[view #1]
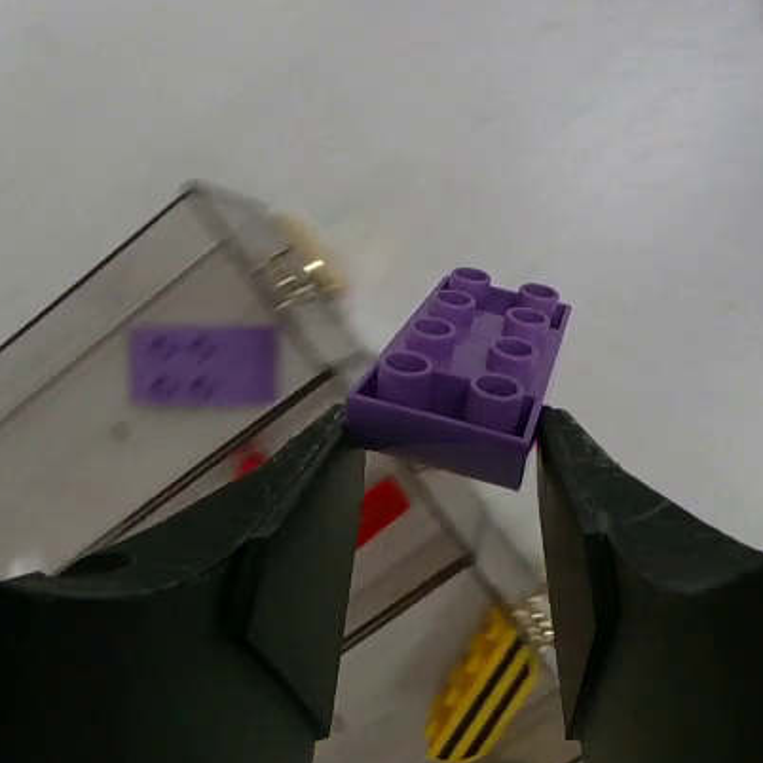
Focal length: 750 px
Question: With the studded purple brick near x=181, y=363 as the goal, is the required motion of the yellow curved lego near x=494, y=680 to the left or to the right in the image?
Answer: Left.

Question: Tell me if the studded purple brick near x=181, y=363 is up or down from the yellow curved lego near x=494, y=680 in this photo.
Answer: Up.

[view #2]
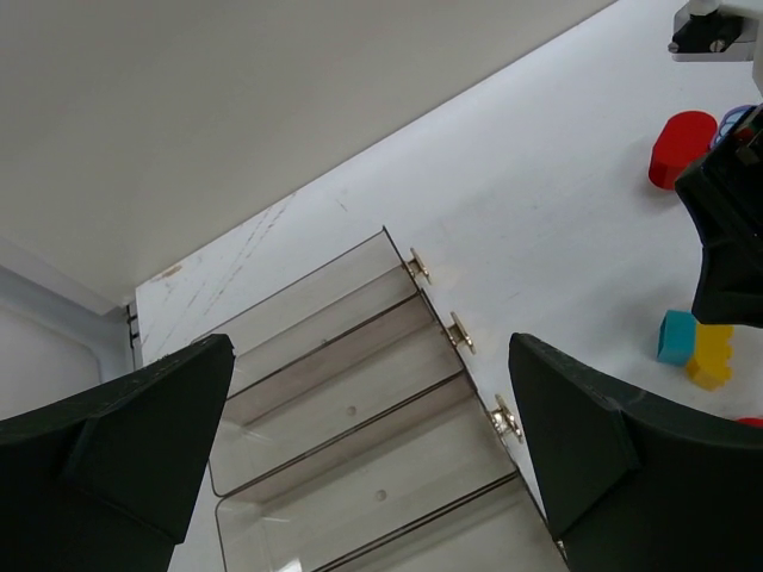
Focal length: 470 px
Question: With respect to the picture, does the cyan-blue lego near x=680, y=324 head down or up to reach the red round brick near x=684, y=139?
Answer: Up.

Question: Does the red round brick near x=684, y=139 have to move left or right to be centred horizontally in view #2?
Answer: Left.

